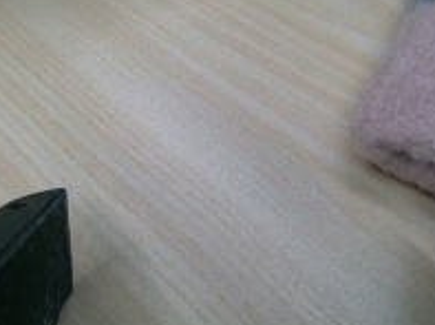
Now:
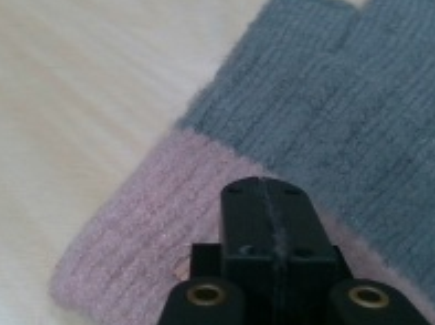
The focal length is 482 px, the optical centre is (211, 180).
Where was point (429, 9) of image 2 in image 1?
out of view
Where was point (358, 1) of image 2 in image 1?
out of view
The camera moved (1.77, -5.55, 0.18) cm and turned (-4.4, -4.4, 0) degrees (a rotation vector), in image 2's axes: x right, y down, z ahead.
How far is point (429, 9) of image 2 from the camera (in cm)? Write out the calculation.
Same point in image 1: out of view, so can't triangulate
Estimated depth ~ 14.9 cm
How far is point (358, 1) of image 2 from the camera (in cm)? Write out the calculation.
Same point in image 1: out of view, so can't triangulate
Estimated depth ~ 15.6 cm
